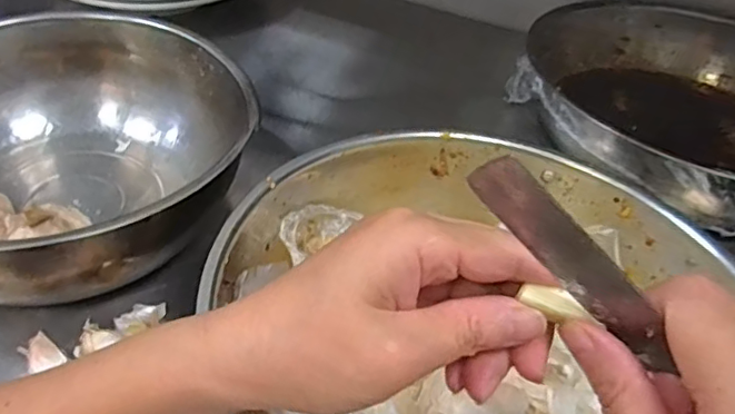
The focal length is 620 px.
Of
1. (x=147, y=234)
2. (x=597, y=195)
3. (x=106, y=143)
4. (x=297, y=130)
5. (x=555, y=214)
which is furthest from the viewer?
(x=297, y=130)

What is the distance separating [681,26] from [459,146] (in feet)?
1.168

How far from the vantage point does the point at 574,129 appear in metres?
0.556

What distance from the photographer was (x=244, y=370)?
8.51 inches

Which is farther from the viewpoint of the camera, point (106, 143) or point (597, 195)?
point (106, 143)

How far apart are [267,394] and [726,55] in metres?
0.617

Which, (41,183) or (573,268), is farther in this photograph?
(41,183)

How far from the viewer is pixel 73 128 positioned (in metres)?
0.539

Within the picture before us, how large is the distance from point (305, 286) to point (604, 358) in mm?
105

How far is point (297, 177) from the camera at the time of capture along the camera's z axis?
420 millimetres

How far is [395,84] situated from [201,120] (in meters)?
0.280

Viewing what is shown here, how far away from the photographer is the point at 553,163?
46.9 centimetres

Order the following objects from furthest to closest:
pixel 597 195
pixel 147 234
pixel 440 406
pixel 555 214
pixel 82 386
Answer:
pixel 597 195 > pixel 147 234 > pixel 440 406 > pixel 82 386 > pixel 555 214

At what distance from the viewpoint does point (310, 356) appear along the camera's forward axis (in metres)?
0.211

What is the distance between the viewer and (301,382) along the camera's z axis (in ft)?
0.696

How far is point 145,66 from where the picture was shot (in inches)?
19.18

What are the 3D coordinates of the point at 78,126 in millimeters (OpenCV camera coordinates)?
(-266, -74, 541)

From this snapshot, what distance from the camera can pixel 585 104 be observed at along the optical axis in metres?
0.713

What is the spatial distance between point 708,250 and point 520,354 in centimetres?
24.1

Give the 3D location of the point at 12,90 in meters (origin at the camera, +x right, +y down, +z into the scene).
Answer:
(-0.306, -0.100, 0.499)

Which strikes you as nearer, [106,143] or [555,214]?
[555,214]

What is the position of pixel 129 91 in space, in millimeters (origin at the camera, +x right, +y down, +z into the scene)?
(-197, -95, 490)
